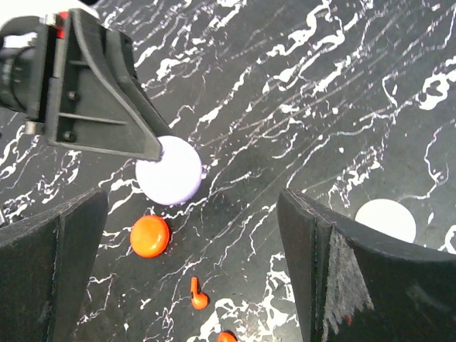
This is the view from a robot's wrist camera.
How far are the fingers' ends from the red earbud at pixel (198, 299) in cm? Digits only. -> 21.5
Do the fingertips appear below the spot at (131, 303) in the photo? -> no
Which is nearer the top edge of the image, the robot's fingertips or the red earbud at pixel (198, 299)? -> the robot's fingertips
